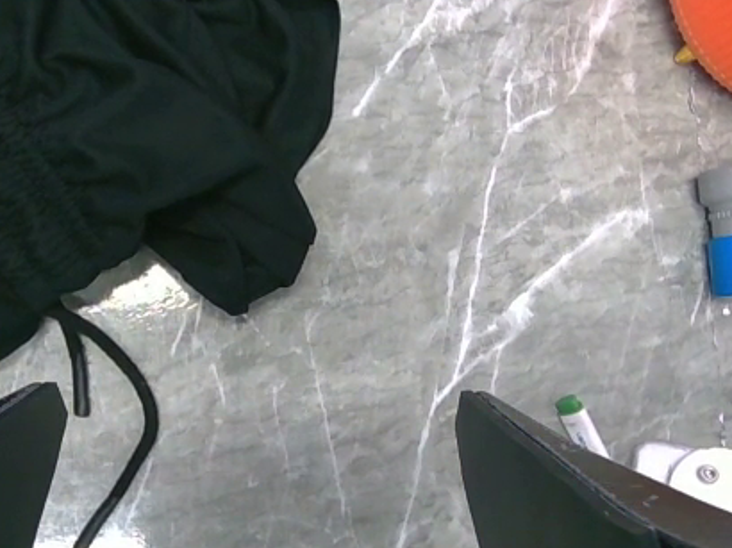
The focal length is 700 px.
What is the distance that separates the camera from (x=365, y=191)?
357mm

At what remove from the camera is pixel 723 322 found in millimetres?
403

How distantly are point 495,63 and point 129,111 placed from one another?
0.20 meters

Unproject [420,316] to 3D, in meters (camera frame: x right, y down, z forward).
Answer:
(0.027, 0.022, 0.357)

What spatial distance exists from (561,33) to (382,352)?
0.20 m

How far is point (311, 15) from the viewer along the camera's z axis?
13.55 inches

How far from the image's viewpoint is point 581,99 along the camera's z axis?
0.40 m

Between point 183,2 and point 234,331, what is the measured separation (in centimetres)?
15.1

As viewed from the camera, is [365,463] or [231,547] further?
[365,463]

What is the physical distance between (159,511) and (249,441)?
5.3cm

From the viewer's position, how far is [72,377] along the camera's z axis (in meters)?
0.31

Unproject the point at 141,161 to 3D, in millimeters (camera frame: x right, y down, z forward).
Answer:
(-87, -44, 265)

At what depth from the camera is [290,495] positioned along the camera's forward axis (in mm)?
330

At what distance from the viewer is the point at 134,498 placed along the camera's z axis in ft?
1.02

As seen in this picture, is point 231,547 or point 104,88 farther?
point 231,547

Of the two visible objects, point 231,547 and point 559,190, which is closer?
point 231,547

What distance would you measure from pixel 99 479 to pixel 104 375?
0.158 feet

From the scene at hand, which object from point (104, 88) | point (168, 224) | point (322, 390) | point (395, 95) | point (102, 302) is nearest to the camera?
point (104, 88)

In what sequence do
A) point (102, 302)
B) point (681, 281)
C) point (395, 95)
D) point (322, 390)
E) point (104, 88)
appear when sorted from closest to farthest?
point (104, 88) < point (102, 302) < point (322, 390) < point (395, 95) < point (681, 281)

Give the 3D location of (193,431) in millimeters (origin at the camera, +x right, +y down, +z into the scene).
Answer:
(-81, 74, 321)

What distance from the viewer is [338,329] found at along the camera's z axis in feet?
1.13

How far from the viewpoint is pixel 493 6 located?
1.274 feet

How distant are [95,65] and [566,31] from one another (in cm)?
25.4
